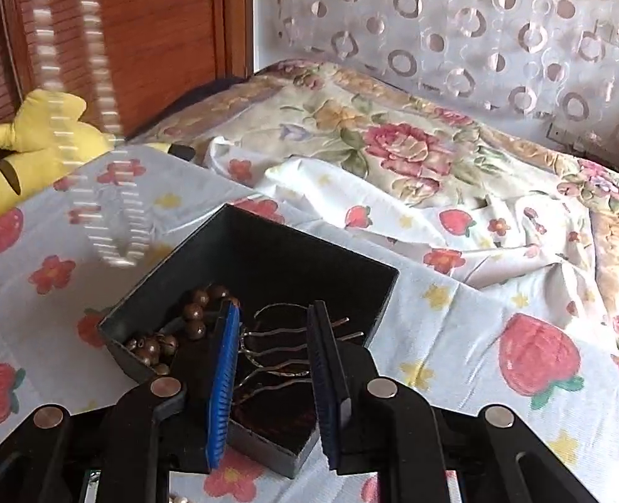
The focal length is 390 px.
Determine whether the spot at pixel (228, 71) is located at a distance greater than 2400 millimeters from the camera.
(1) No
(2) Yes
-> (1) No
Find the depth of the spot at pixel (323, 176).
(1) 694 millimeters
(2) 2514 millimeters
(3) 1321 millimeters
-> (1) 694 millimeters
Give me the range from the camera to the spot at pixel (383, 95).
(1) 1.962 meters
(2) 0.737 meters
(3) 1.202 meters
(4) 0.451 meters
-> (3) 1.202 meters
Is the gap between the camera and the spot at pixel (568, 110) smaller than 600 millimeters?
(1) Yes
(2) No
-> (2) No
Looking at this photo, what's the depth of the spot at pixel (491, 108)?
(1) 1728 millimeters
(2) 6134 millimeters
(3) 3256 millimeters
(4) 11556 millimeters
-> (1) 1728 millimeters
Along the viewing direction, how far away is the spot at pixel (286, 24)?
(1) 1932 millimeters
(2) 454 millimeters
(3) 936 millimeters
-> (1) 1932 millimeters
